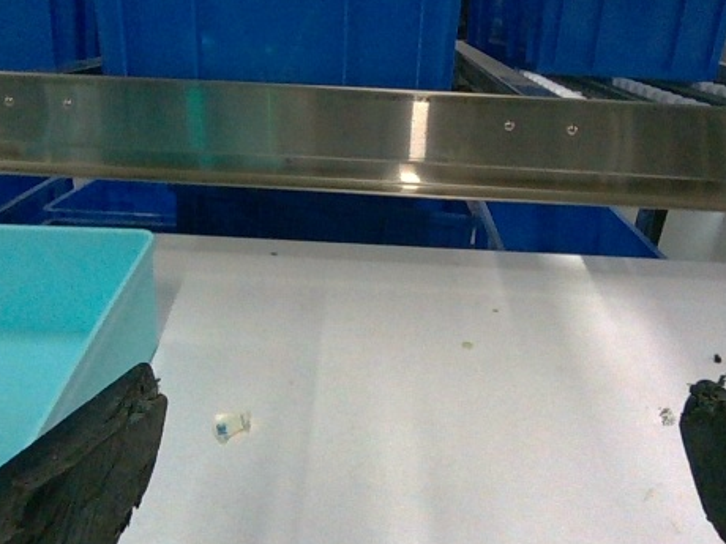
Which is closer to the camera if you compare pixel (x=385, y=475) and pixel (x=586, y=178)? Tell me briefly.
Between pixel (x=385, y=475) and pixel (x=586, y=178), the one more in the foreground is pixel (x=385, y=475).
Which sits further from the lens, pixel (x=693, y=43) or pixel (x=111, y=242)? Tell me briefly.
In this photo, of pixel (x=111, y=242) and pixel (x=693, y=43), the more distant one is pixel (x=693, y=43).
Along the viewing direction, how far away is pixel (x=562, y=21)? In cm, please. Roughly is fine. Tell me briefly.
Along the camera's viewing axis, pixel (x=562, y=21) is 99 cm out.
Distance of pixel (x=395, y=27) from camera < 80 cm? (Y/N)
Y
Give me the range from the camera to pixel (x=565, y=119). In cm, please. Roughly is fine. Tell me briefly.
In this image, the depth of pixel (x=565, y=119) is roughly 56 cm.
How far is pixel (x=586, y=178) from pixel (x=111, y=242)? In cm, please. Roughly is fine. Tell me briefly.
The 3D distance between pixel (x=586, y=178) and pixel (x=111, y=242) comes to 42 cm.
